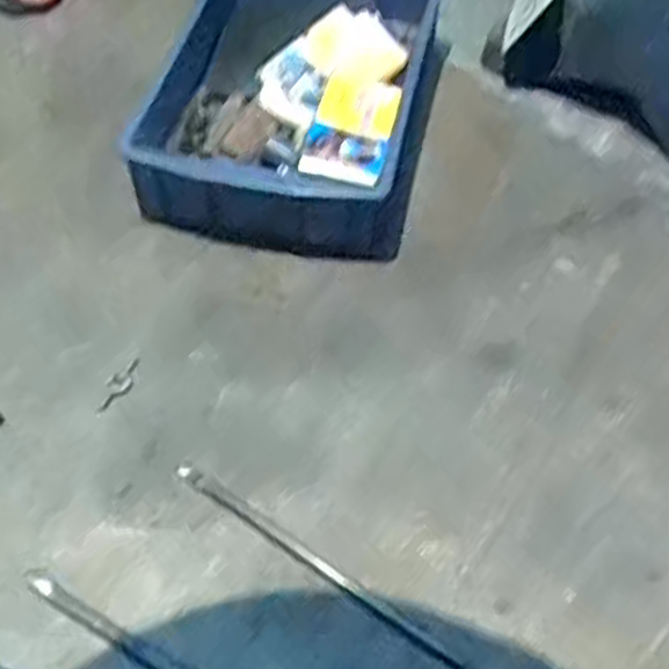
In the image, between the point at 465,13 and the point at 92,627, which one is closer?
the point at 92,627

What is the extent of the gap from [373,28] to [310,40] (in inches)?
2.86

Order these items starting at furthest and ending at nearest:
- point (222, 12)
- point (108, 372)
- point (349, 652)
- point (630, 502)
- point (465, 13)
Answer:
1. point (465, 13)
2. point (222, 12)
3. point (108, 372)
4. point (630, 502)
5. point (349, 652)

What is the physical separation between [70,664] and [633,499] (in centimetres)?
41.6

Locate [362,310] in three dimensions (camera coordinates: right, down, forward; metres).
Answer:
(0.024, -0.021, 0.798)

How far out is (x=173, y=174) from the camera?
2.663 ft

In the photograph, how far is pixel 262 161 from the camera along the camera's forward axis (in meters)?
0.88

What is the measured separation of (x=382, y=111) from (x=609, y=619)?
1.767ft

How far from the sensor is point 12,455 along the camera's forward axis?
0.71 m

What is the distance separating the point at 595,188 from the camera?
35.95 inches

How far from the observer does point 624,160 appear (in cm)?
100.0

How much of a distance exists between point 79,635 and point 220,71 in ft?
1.87

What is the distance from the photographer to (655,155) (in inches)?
39.72

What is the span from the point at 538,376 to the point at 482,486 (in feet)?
0.43

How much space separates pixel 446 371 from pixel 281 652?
273 mm

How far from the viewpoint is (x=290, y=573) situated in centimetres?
64.5

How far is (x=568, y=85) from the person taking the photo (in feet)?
3.46

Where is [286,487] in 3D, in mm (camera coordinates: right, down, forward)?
(-35, 114, 684)

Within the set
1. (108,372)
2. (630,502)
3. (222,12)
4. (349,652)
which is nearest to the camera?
(349,652)

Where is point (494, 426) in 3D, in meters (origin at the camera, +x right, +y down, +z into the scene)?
(0.128, 0.074, 0.731)

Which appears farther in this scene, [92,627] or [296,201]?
[296,201]

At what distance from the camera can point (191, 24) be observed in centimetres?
91.5

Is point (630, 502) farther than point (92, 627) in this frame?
Yes
